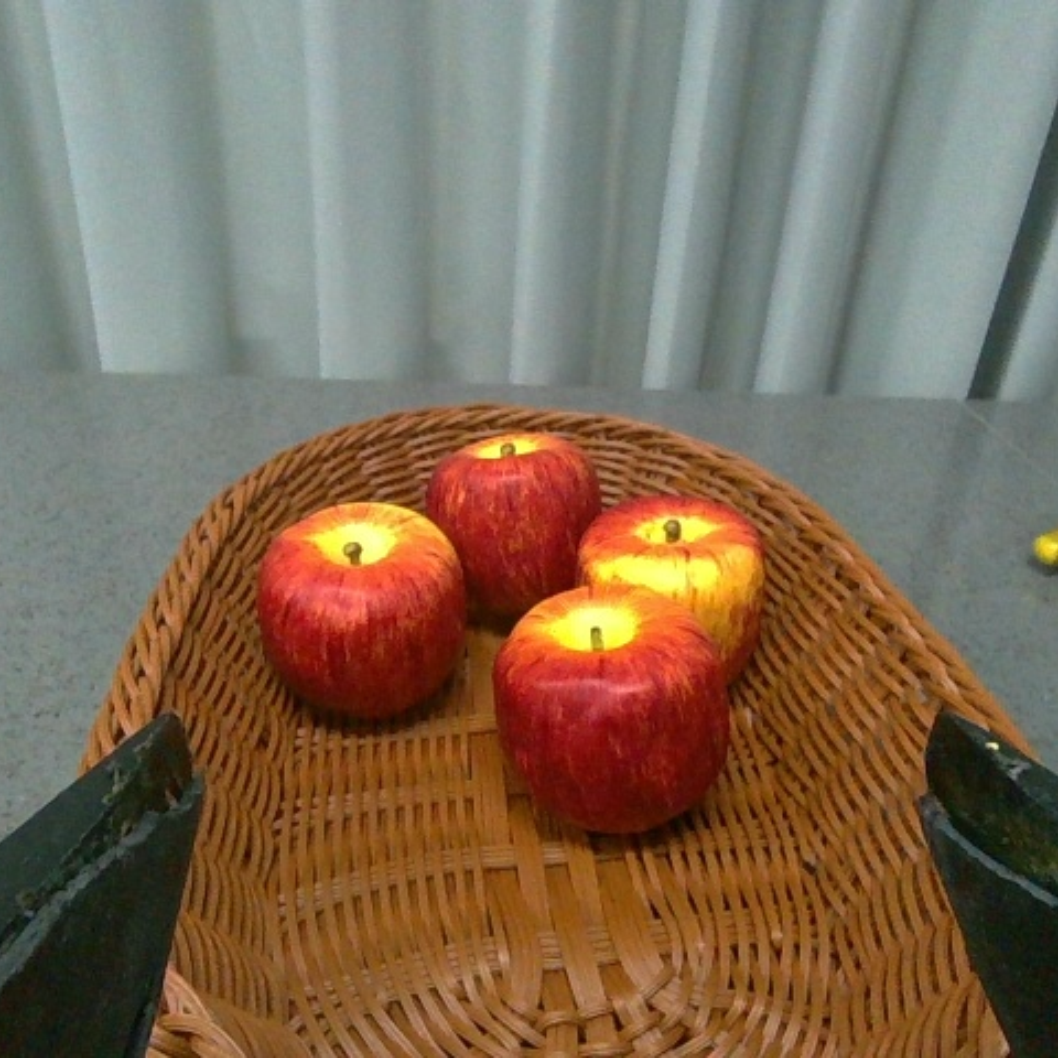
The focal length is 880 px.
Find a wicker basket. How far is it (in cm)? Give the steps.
Position in the image: (384, 904)
Edge pixels: (91, 731), (1017, 731)
Apparent span = 1017 - 91 = 926 px
Actual span: about 23.9 cm
Depth = focal length * actual span / apparent span = 880 * 23.9 / 926 = 22.7 cm
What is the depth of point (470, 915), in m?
0.245
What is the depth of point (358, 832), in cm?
26.8
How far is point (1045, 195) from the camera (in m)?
0.580
